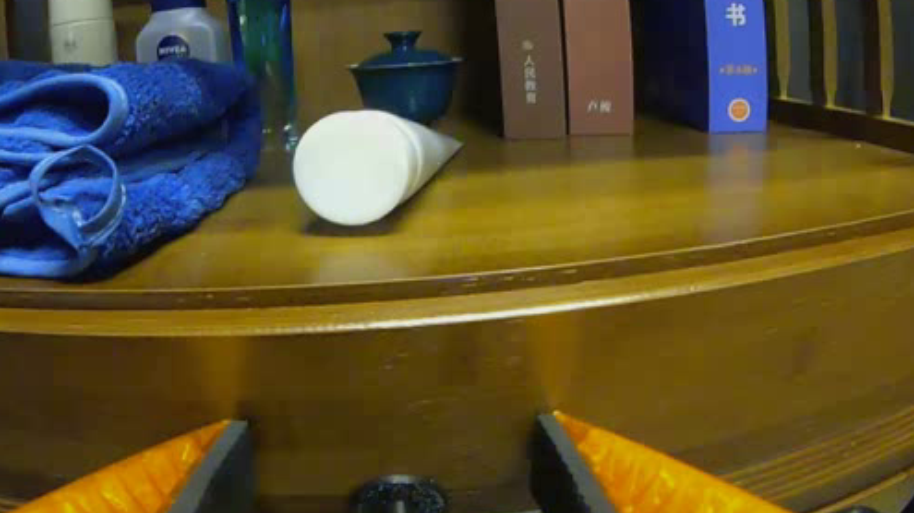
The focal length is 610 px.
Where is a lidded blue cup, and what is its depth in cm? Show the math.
Pixel: (408, 76)
Opposite edges: (363, 61), (457, 89)
Apparent size = sqrt((457 - 363)^2 + (89 - 61)^2) = 98 px
Real size: about 6.2 cm
Depth = focal length * real size / apparent size = 610 * 6.2 / 98 = 38.6 cm
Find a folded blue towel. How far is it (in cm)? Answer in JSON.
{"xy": [10, 165], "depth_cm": 15.6}
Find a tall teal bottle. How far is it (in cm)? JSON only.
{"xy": [259, 26], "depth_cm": 33.7}
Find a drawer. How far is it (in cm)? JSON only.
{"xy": [379, 386], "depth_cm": 13.2}
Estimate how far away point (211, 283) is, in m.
0.149
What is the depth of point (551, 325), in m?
0.130
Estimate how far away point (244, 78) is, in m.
0.280
